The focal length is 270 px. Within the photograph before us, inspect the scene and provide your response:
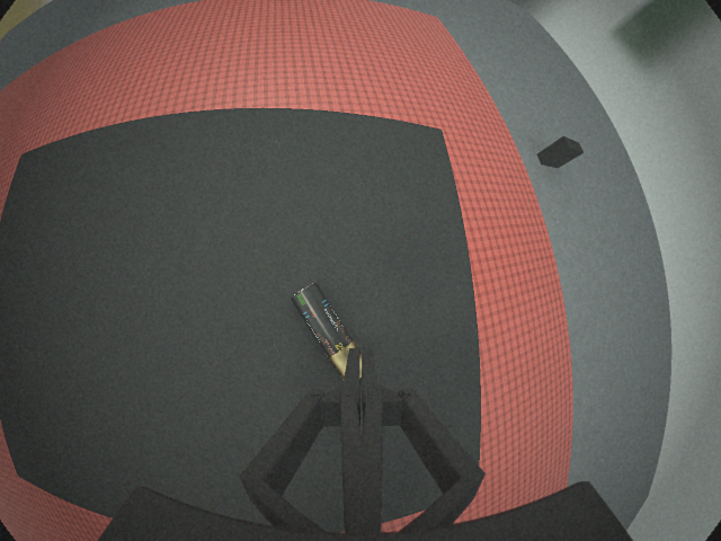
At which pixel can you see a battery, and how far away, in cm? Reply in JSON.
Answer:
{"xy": [325, 326], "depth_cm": 17.2}

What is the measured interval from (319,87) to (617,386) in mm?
2361

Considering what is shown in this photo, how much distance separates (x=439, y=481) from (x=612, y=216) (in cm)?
254.6

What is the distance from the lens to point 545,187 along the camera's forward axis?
48.73 inches

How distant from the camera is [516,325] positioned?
0.795 ft

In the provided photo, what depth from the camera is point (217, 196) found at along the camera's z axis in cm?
18.7

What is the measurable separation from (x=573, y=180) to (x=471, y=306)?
188.9 centimetres

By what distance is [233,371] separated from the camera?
16.8cm

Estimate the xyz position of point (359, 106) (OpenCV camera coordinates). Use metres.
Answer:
(-0.001, -0.166, 0.242)

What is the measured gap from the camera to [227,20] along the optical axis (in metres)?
0.225

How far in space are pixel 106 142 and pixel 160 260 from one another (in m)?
0.153

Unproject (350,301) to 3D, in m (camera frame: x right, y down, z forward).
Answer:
(-0.007, 0.023, 0.201)

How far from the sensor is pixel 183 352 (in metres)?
0.160

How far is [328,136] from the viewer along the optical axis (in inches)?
8.80

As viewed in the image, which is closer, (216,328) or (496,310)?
(216,328)

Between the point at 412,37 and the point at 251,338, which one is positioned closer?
the point at 251,338

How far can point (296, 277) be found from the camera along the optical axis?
0.193 metres

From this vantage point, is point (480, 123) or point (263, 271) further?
point (480, 123)
